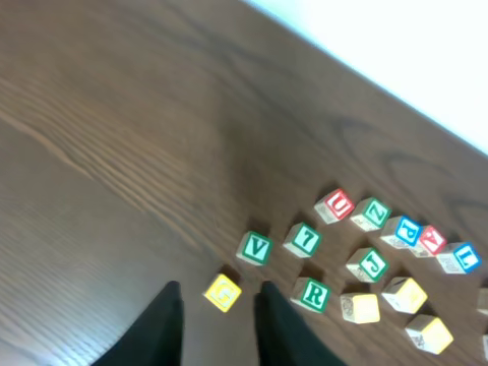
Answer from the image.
Robot self-check: advance 50 cm in gripper direction; still short of the green-framed cube at <302, 240>?
No

my fingertips and the yellow block at <224, 293>, less than 40 cm apart?
Yes

From the wrist camera, does the green-framed cube at <302, 240> show up left or right of the gripper?
Right

